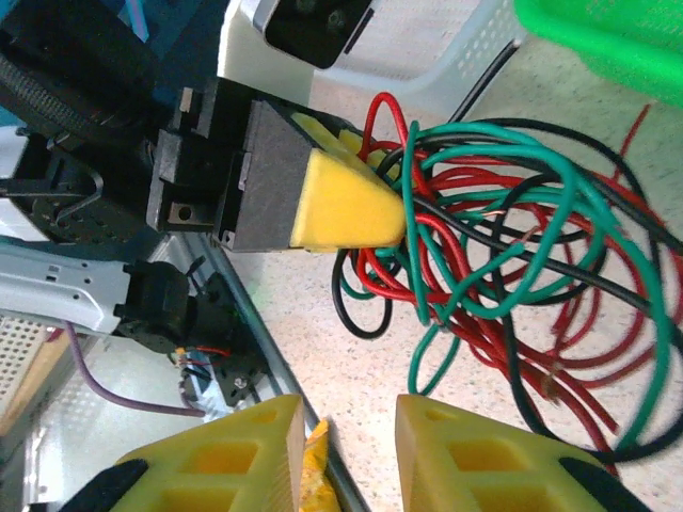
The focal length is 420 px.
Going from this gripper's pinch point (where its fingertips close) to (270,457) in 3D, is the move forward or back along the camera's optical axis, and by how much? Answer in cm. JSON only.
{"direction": "back", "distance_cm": 2.8}

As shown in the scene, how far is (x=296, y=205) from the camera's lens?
0.470 ft

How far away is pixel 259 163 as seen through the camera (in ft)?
0.514

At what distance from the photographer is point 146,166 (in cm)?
23.7

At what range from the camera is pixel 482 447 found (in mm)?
71

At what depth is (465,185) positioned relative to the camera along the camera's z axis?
142mm

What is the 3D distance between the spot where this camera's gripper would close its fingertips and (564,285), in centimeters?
7.3

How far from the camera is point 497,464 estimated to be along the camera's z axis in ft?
0.229

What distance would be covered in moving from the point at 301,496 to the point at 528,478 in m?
0.333

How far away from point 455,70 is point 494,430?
351 mm

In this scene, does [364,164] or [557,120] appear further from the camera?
[557,120]

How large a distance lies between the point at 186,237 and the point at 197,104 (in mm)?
596

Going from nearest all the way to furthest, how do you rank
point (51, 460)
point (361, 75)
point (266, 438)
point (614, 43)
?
1. point (266, 438)
2. point (614, 43)
3. point (361, 75)
4. point (51, 460)

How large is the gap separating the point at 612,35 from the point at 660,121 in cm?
9.8

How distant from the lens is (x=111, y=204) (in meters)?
0.236

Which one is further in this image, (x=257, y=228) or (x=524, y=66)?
(x=524, y=66)

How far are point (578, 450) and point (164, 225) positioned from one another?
0.161 metres

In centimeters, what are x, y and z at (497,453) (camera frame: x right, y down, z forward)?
(2.6, 3.3, 7.0)

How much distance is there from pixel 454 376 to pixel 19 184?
0.326 metres

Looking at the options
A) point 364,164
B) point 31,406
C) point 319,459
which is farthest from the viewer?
point 31,406

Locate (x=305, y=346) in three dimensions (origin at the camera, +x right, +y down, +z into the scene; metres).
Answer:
(-0.040, 0.093, 0.454)

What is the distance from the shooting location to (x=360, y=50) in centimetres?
58.9

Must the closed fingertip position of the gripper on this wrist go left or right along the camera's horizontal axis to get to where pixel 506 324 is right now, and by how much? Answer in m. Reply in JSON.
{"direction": "right", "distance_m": 0.045}

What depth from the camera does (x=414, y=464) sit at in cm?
6.8

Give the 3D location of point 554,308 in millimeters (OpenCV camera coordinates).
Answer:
(158, 36, 311)

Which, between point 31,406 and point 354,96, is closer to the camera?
point 354,96

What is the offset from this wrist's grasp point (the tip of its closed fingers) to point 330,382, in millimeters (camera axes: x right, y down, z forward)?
(-14, 87, 322)
